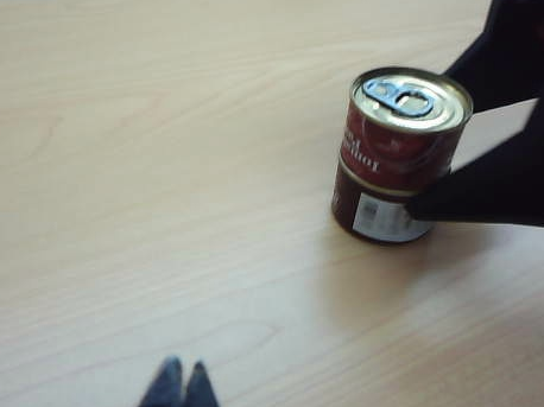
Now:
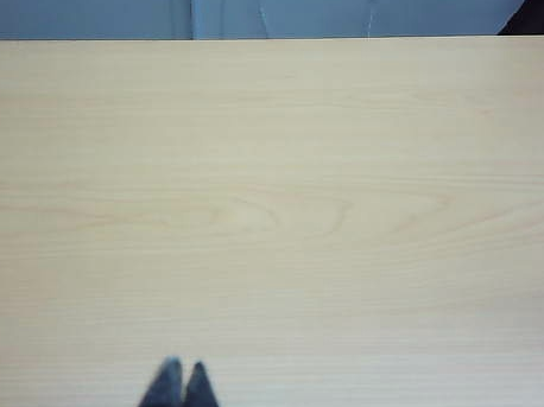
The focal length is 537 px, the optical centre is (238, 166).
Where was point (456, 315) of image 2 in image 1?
[161, 205]
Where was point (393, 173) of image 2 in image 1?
[108, 79]
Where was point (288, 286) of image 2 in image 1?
out of view
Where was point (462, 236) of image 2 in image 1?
[173, 128]
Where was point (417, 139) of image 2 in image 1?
[135, 40]
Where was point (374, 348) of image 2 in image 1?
[75, 260]
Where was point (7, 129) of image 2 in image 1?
out of view
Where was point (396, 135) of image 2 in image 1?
[114, 40]
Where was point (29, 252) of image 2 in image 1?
out of view
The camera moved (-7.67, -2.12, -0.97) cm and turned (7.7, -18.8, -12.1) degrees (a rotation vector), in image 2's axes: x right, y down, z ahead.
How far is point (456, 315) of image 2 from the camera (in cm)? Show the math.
Match in image 1: (161, 205)
Lens distortion: small
Without the rotation = (161, 205) rotated by (-7.7, 18.8, 12.1) degrees = (323, 281)
Parallax in x = 323 − 456 = -133 px
Pixels from centre = 323 − 238 = 85 px
Depth = (focal length × move right − pixels from centre × move ahead) / parallax = (537 × (-7.67) − 85 × (-0.97)) / (-133) = (-4118.79 − (-82.45)) / (-133) = -4036.34 / (-133) = 30.3 cm
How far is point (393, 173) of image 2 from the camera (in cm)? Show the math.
Match in image 1: (108, 79)
Lens distortion: small
Without the rotation = (108, 79) rotated by (-7.7, 18.8, 12.1) degrees = (299, 147)
Parallax in x = 299 − 393 = -94 px
Pixels from centre = 299 − 238 = 61 px
Depth = (focal length × move right − pixels from centre × move ahead) / parallax = (537 × (-7.67) − 61 × (-0.97)) / (-94) = (-4118.79 − (-59.17)) / (-94) = -4059.62 / (-94) = 43.2 cm
